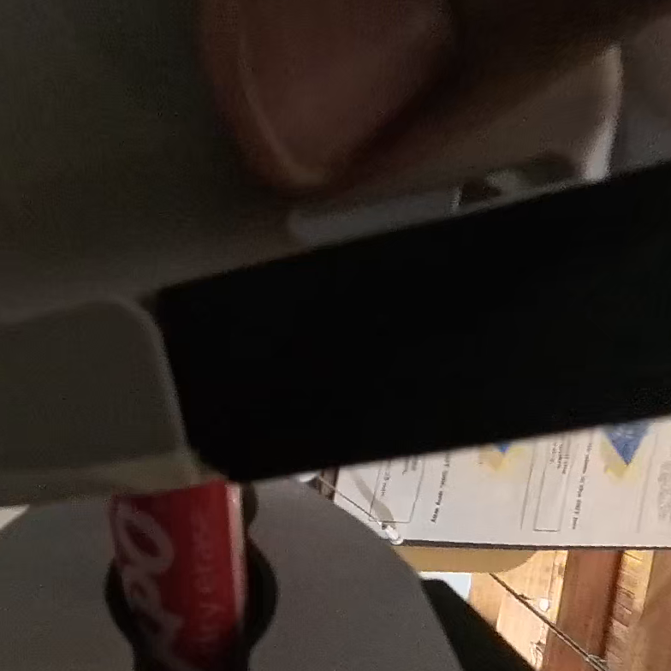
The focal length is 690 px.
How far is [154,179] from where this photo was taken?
5.6 cm

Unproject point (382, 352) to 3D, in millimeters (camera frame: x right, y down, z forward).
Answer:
(3, 1, 49)

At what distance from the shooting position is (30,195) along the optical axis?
54 millimetres

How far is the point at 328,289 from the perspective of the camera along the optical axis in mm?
49

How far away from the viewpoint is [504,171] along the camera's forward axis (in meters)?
0.07

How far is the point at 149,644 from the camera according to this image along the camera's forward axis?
8.1cm

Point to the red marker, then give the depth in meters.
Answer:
(186, 647), 0.080 meters

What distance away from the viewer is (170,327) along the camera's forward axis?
0.161 ft

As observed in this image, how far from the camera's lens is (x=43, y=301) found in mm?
53

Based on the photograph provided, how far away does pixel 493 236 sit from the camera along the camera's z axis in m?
0.05
